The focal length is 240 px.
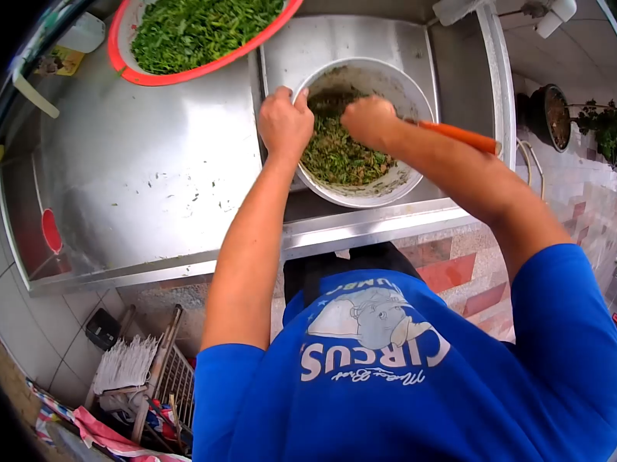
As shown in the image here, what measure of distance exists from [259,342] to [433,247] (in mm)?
1527

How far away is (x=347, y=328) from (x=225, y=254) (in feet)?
0.568

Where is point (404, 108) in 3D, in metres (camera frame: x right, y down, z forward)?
(0.216, -0.287, 0.463)

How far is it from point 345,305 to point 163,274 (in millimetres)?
491

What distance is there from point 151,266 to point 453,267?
1.845 metres

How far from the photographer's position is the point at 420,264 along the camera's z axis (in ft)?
5.041

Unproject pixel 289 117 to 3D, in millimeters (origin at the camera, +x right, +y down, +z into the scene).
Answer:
(-32, -173, 331)

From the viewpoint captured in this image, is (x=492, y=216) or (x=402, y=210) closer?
(x=492, y=216)

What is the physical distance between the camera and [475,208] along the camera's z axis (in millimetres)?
232

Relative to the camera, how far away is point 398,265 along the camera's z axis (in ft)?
1.895

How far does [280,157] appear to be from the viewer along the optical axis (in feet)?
1.126

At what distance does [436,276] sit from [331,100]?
1.470 metres

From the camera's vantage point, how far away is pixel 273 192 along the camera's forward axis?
33.2 centimetres

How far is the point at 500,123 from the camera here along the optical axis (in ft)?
1.423

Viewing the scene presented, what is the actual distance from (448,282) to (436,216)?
147.0cm

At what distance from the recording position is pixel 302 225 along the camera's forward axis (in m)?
0.513

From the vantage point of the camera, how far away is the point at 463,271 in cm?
162.0

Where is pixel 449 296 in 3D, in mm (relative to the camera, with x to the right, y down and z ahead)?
(1163, 549, 1675)

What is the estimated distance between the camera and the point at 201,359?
0.744 ft
